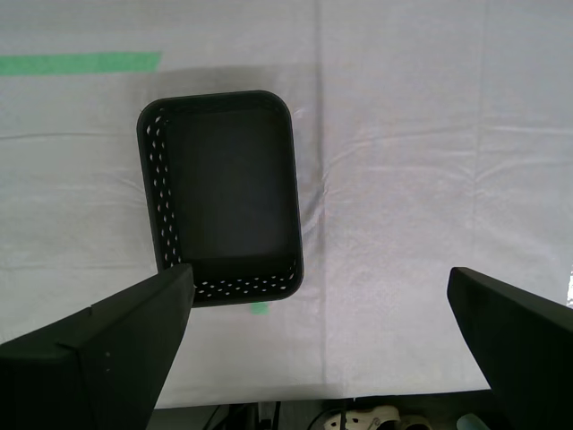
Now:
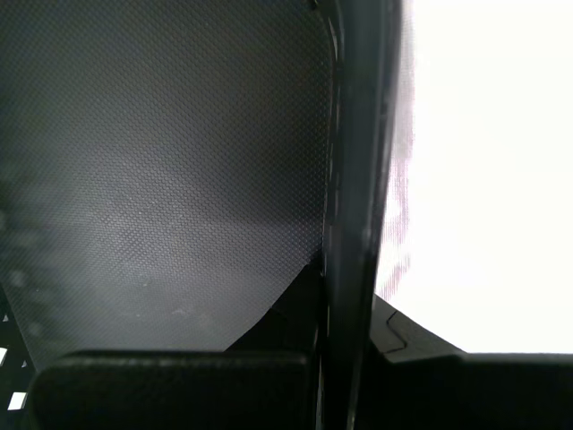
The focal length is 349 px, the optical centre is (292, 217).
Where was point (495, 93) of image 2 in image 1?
[357, 120]
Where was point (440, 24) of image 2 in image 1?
[335, 92]
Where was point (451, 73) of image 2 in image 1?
[340, 110]
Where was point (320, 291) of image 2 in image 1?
on the gripper
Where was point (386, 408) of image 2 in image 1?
on the gripper
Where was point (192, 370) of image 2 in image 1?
on the gripper
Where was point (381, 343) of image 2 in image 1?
on the gripper
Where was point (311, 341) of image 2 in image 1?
on the gripper
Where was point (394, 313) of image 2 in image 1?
on the gripper
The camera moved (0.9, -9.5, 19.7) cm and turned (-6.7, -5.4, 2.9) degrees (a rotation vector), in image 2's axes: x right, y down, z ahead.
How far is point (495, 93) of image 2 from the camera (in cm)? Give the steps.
Match in image 1: (357, 120)
Lens distortion: small
Without the rotation = (357, 120) rotated by (6.7, 5.4, -2.9) degrees = (389, 67)
Shift in x = 389 - 495 = -106 px
Pixels from centre = 389 - 292 = 97 px
Depth = (focal length * move right - pixels from centre * move ahead) / shift = (349 * 0.9 - 97 * 19.7) / (-106) = (314.1 - 1910.9) / (-106) = -1596.8 / (-106) = 15.1 cm
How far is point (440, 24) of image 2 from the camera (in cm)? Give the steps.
Match in image 1: (335, 92)
Lens distortion: small
Without the rotation = (335, 92) rotated by (6.7, 5.4, -2.9) degrees = (364, 38)
Shift in x = 364 - 440 = -76 px
Pixels from centre = 364 - 292 = 72 px
Depth = (focal length * move right - pixels from centre * move ahead) / shift = (349 * 0.9 - 72 * 19.7) / (-76) = (314.1 - 1418.4) / (-76) = -1104.3 / (-76) = 14.5 cm
